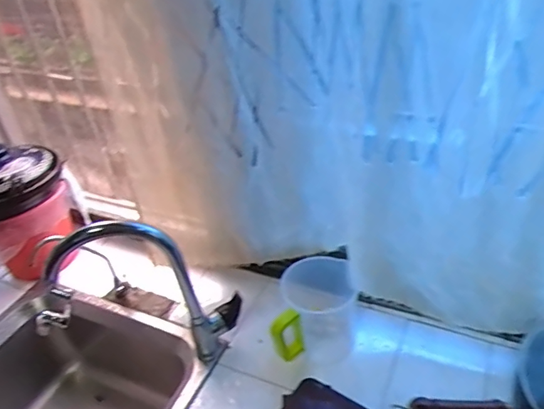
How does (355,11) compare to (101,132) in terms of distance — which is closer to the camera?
(355,11)

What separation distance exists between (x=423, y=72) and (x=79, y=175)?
84.3cm

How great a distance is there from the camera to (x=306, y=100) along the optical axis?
2.434 ft

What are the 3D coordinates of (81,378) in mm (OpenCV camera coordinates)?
(-425, 387, 1055)

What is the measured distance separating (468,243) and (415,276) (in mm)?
114

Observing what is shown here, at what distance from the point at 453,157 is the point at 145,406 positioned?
802 millimetres

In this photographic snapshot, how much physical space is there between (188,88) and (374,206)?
1.163ft

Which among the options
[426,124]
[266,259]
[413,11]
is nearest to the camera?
[413,11]

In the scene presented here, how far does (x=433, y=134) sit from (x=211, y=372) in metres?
0.550

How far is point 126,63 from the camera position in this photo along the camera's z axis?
771mm

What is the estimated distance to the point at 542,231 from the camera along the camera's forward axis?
0.657m

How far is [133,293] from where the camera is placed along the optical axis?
0.986 metres

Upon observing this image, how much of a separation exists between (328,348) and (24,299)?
65.8cm

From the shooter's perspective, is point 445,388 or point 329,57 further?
point 445,388

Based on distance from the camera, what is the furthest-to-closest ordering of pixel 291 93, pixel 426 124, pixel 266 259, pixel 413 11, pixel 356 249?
1. pixel 266 259
2. pixel 356 249
3. pixel 291 93
4. pixel 426 124
5. pixel 413 11

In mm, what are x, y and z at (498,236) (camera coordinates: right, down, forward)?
(328, 47, 686)

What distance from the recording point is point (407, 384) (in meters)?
0.791

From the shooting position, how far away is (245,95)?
747mm

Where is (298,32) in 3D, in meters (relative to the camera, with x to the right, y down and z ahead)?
(0.037, -0.241, 0.668)

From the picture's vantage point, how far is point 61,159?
1012mm

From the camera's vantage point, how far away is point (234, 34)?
2.171 feet

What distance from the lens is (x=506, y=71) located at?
578 mm

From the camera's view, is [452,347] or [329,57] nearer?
[329,57]
